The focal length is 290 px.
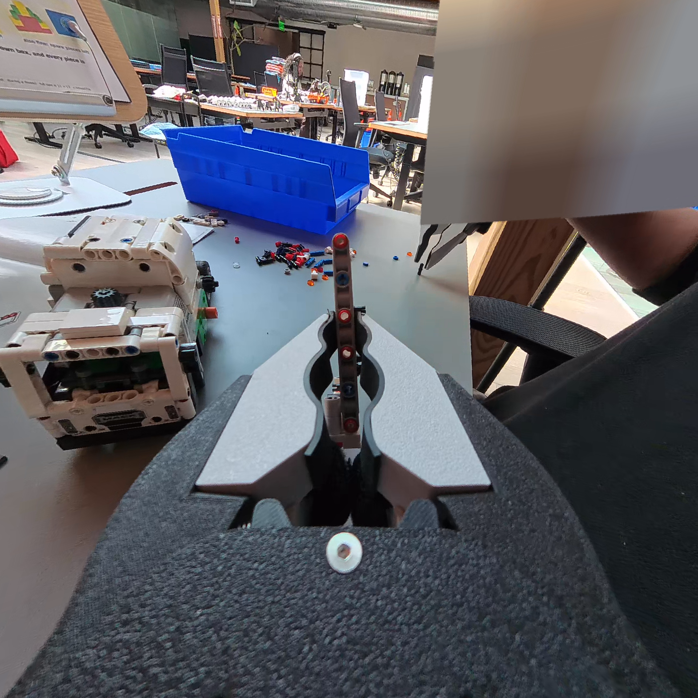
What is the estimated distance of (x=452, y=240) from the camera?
36.8 cm

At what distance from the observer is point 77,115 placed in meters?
0.37

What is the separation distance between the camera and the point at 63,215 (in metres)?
0.39

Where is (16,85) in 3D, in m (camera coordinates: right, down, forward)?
(-0.374, -0.296, 0.330)

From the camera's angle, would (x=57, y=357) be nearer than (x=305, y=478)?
No

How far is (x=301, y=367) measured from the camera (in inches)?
3.90

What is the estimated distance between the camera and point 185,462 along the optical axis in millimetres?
68

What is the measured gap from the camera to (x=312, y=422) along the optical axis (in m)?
0.08

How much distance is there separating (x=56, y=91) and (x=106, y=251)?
0.39m

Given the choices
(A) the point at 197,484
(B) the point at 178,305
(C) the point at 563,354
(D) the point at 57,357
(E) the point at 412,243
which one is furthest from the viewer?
(E) the point at 412,243

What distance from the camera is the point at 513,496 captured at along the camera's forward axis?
0.06 m

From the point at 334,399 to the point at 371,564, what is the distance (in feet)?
0.28

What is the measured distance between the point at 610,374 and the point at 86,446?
343 mm

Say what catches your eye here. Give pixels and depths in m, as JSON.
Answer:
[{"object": "table", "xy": [287, 313], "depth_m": 0.307}]

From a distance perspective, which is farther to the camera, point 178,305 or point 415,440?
point 178,305

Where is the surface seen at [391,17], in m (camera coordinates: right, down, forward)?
(0.718, -5.567, 4.920)

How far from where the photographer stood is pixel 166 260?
177mm

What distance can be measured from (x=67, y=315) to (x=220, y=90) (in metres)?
4.45
